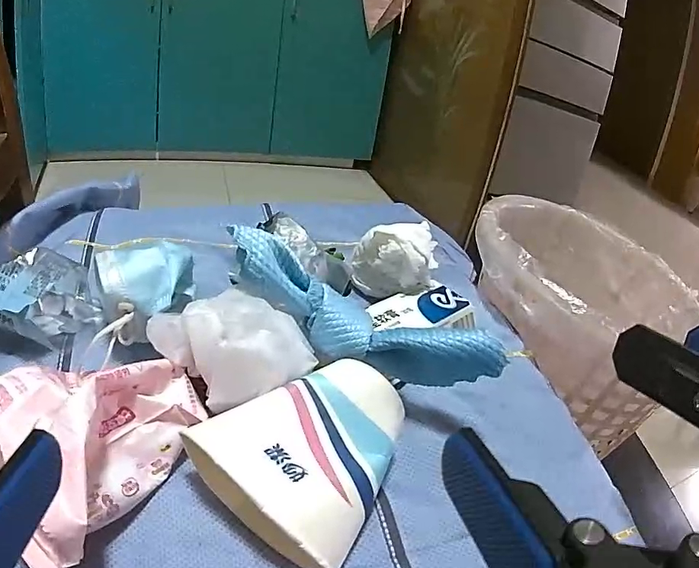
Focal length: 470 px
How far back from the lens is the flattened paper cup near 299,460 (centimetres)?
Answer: 19.0
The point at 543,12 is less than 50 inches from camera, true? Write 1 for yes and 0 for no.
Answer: 0
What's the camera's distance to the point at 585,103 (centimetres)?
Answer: 181.6
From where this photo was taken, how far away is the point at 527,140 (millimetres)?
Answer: 1845
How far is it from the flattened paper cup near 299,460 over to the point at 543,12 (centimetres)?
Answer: 194.6
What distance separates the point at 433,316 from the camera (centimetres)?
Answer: 32.1
